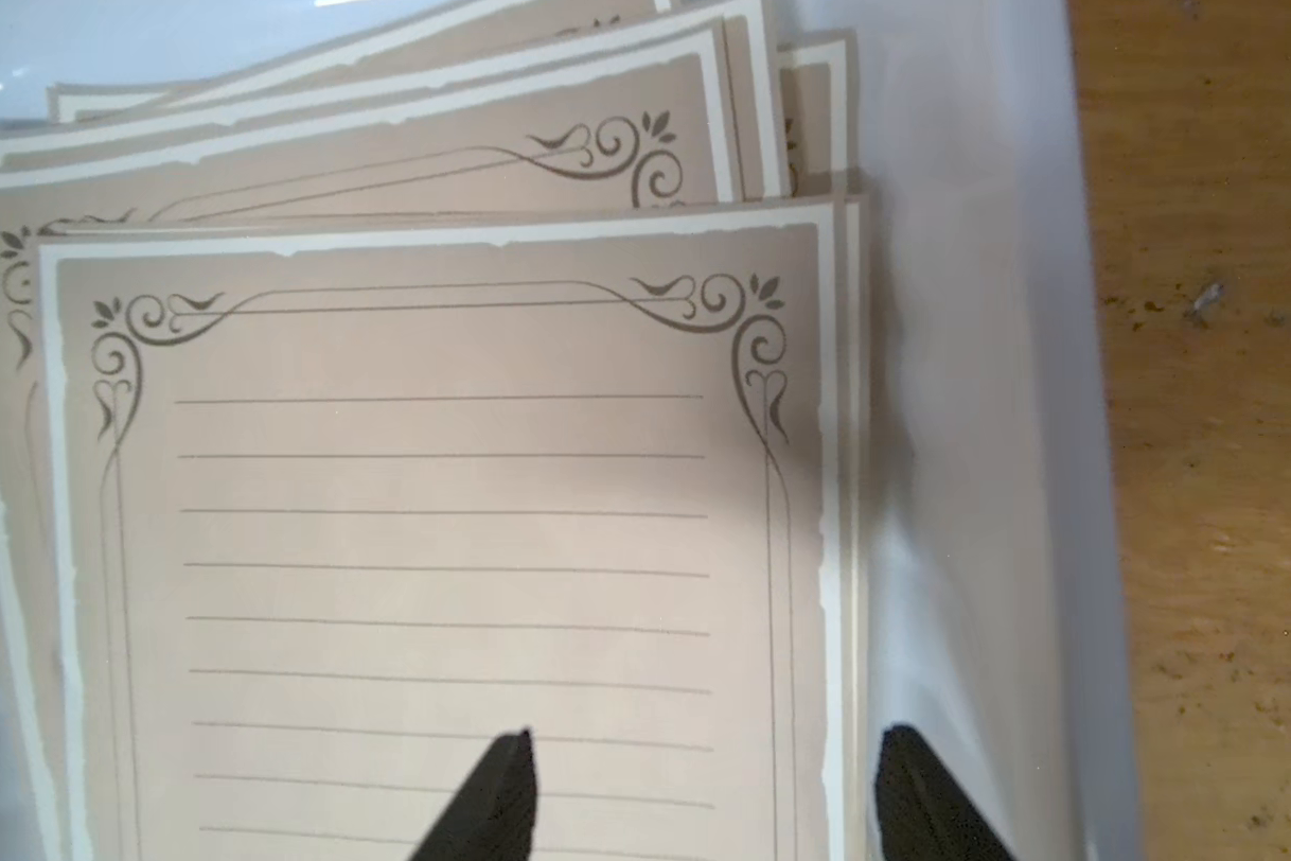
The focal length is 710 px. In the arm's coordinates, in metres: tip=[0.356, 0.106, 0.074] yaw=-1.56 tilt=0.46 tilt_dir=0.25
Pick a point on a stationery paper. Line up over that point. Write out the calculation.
Stationery paper: pixel (444, 561)
Going straight down, the gripper lands at: (722, 614)
Error right in the picture ≈ -0.062 m
Error up in the picture ≈ 0.009 m
Picture right, in the arm's axes = (cos(yaw), sin(yaw)) = (cos(-1.56), sin(-1.56)) = (0.011, -1.000)
Picture up, in the arm's axes = (-sin(yaw), cos(yaw)) = (1.000, 0.011)
Move = error right × picture right + error up × picture up = -0.062 × (0.011, -1.000) + 0.009 × (1.000, 0.011) = (0.008, 0.062) m
Target = tip + move = (0.356, 0.106) + (0.008, 0.062) = (0.364, 0.168) m
Distance to move = √(0.008² + 0.062²) = 0.063 m
Lined up before moving (within 0.02 m)? 0.063 ≥ 0.02, so no
